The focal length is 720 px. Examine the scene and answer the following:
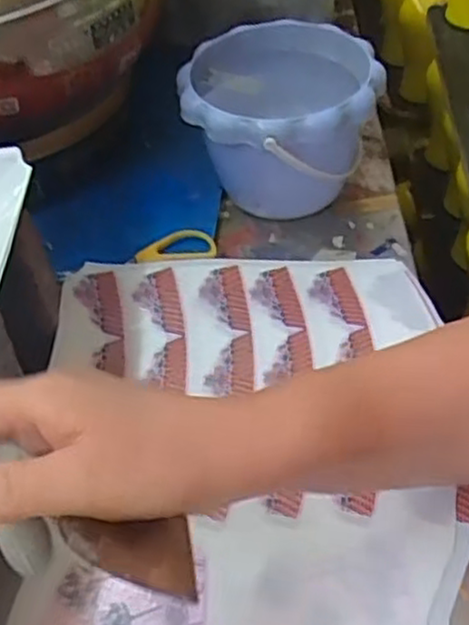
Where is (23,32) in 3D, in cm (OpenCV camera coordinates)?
(-13.7, -18.1, 47.4)

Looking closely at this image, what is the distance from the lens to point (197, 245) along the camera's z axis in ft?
1.923

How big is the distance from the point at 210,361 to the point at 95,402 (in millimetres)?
232

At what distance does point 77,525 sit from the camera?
281mm

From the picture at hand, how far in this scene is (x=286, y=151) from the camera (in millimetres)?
524

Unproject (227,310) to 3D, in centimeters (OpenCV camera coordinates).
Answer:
(-0.5, -0.1, 54.9)

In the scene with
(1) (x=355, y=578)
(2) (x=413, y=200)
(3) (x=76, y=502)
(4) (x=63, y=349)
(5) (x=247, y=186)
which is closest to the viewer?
(3) (x=76, y=502)

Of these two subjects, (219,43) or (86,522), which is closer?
(86,522)

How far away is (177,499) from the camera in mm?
286

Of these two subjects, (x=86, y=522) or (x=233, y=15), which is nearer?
(x=86, y=522)

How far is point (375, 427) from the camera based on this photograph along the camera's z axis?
1.059 feet

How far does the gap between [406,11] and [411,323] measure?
90.8 cm

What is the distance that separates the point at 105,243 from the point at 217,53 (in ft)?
0.614

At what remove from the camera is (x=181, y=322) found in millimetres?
546

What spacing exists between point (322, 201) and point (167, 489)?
0.371 m

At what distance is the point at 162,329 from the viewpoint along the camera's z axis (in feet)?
1.780

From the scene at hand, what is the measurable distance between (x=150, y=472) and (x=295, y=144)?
31.2 centimetres

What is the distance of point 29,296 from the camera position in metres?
0.469

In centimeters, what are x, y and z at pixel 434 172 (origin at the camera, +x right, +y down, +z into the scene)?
(33.5, -23.4, 119.9)

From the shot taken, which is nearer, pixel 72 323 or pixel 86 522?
pixel 86 522

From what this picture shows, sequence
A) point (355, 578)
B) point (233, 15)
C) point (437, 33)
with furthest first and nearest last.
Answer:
point (437, 33)
point (233, 15)
point (355, 578)

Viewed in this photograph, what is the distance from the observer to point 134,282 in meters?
0.566

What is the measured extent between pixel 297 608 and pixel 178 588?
0.148m
